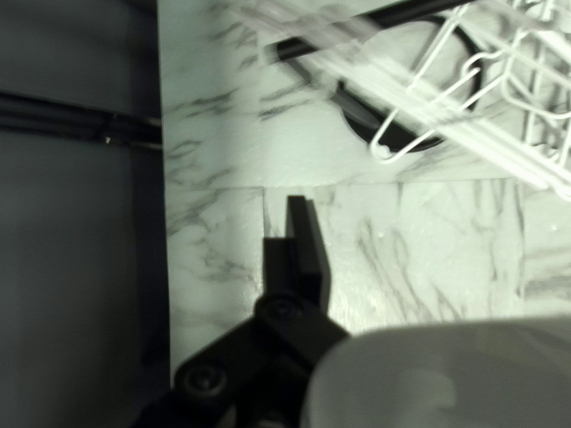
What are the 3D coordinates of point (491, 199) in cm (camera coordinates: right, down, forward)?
(22.5, -1.6, 55.9)

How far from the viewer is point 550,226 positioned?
21.22 inches

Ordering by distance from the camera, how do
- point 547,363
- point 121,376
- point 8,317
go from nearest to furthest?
point 547,363 < point 8,317 < point 121,376

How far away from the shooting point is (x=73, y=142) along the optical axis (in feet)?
2.325

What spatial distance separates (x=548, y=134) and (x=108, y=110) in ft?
1.971

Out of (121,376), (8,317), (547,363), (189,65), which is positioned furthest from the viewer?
(121,376)

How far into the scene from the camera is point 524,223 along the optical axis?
548 mm

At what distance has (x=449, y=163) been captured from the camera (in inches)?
22.56

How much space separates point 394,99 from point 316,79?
103 millimetres

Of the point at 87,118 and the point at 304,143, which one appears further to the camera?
the point at 87,118

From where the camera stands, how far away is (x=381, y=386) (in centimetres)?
7.5

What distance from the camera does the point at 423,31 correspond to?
1.893 ft

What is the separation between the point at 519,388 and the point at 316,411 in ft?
0.098

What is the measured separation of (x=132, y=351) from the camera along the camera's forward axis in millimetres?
776

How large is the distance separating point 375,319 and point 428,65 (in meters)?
0.305

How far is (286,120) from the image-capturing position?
643 millimetres

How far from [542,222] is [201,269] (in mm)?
427

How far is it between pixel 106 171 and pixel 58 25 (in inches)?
8.69

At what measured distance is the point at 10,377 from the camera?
22.66 inches

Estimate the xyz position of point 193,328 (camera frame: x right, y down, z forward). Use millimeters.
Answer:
(-135, 168, 707)

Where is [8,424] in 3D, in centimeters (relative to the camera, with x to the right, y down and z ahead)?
(-33.6, 25.6, 56.7)

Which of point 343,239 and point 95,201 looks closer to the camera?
point 343,239

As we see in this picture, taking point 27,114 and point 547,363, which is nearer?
point 547,363
